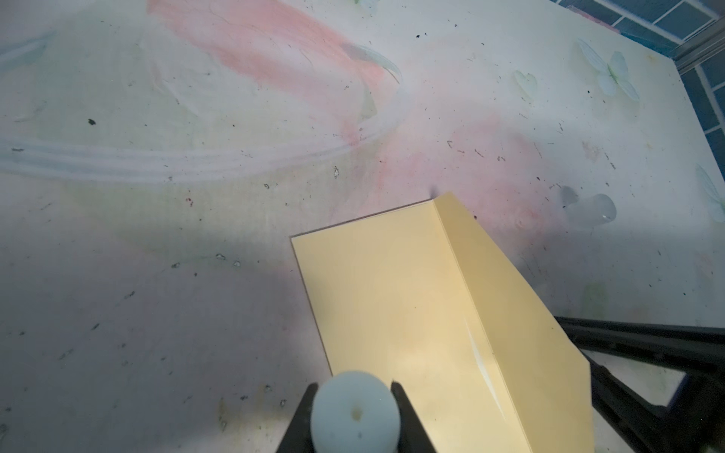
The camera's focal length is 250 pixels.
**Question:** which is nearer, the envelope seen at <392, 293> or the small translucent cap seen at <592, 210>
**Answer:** the envelope

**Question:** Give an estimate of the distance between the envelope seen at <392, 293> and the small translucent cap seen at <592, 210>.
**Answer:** ~8.2 inches

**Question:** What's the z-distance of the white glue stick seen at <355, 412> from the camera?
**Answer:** ~2.6 inches

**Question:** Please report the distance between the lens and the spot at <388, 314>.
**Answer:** ~6.4 inches

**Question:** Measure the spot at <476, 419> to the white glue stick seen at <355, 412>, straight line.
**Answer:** ~5.5 inches

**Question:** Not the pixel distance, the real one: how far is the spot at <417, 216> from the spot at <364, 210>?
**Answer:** ~1.7 inches

